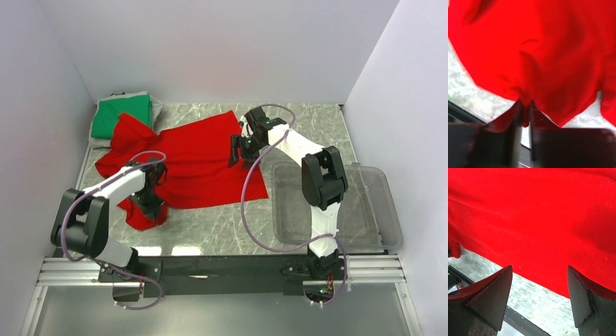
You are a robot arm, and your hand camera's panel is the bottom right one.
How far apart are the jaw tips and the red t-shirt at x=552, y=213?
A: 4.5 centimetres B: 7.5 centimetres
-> B: 7.5 centimetres
